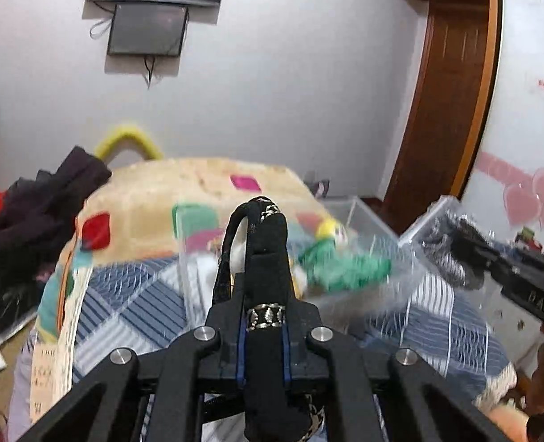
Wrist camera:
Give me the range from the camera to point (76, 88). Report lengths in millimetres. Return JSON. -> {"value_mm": 1052}
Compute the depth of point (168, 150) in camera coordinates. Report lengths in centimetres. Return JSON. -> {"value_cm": 148.3}
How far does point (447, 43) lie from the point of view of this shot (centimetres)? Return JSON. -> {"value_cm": 152.1}
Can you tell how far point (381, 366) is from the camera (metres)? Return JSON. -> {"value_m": 0.071}
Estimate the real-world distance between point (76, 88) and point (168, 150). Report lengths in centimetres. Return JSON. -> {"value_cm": 67.1}
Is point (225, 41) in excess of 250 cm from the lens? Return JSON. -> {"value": false}
